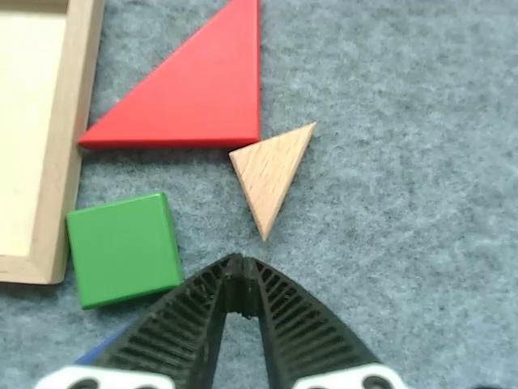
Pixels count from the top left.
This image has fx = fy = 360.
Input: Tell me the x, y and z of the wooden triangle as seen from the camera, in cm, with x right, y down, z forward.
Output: (0.1, -0.9, 13.1)
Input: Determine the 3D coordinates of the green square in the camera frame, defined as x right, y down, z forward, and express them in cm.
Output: (-5.1, 1.8, 12.8)
